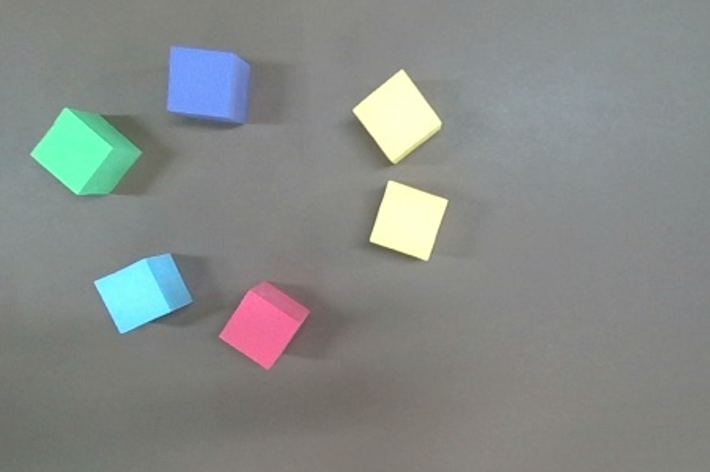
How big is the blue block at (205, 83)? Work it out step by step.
True span ≈ 7.6 cm
Opposite edges: (168, 79), (250, 89)
Span in the image = √((250 − 168)² + (89 − 79)²) = 83 px
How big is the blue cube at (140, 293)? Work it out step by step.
True span ≈ 7.8 cm
Opposite edges: (107, 308), (180, 275)
Span in the image = √((180 − 107)² + (308 − 275)²) = 80 px
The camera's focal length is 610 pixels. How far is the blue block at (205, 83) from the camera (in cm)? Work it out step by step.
Depth = focal length × true span ÷ span in the image = 610 × 7.6 ÷ 83 = 55.9 cm
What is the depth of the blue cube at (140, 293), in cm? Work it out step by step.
Depth = focal length × true span ÷ span in the image = 610 × 7.8 ÷ 80 = 59.5 cm
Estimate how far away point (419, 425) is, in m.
0.683
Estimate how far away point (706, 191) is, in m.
0.632
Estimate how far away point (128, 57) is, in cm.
63.2
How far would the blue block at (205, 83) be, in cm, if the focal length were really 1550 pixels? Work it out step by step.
Depth = focal length × true span ÷ span in the image = 1550 × 7.6 ÷ 83 = 141.9 cm
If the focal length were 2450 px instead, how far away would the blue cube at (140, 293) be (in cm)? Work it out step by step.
Depth = focal length × true span ÷ span in the image = 2450 × 7.8 ÷ 80 = 238.9 cm
